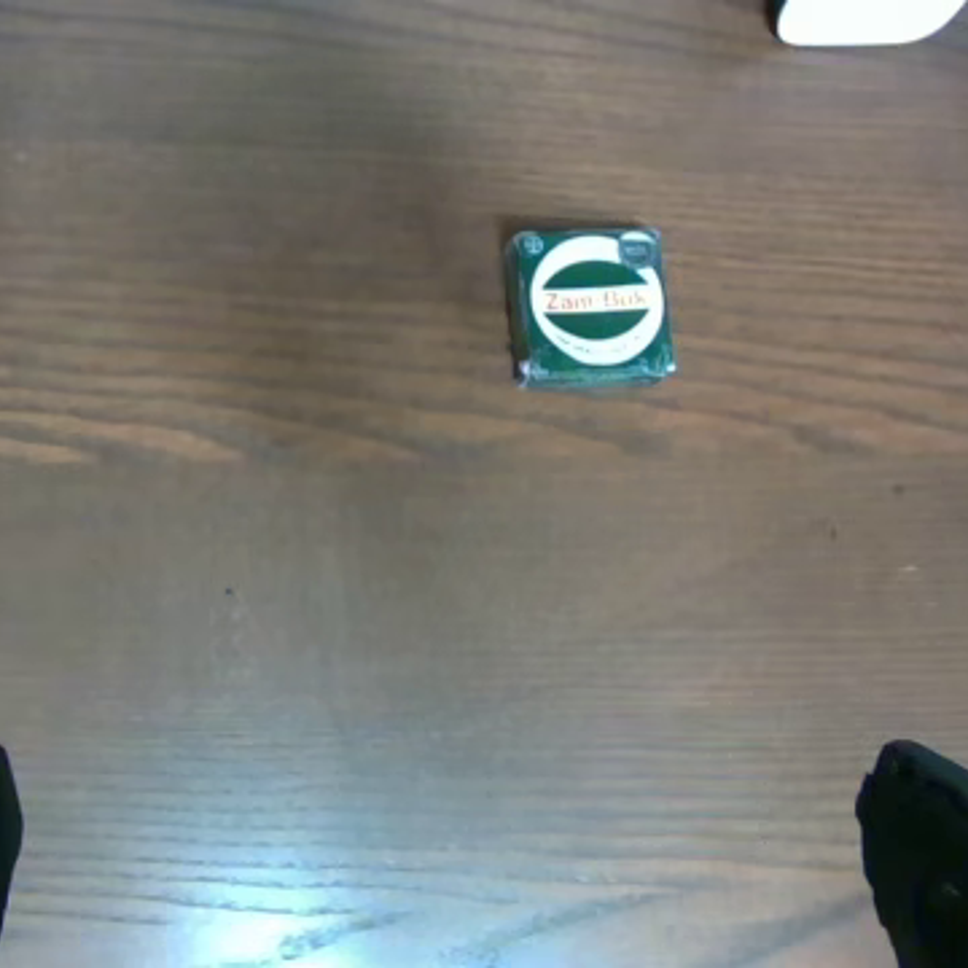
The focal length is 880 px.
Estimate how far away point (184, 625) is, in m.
0.35
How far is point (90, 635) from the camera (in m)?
0.35
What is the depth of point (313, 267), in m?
0.38
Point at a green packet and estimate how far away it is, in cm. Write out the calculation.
Position in the image: (590, 305)
Endpoints: (584, 230), (595, 386)
Span in the image = sqrt((595 - 584)**2 + (386 - 230)**2) = 156 px
Real span ~ 6.6 cm
Distance = focal length * real span / span in the image = 880 * 6.6 / 156 = 37.2 cm
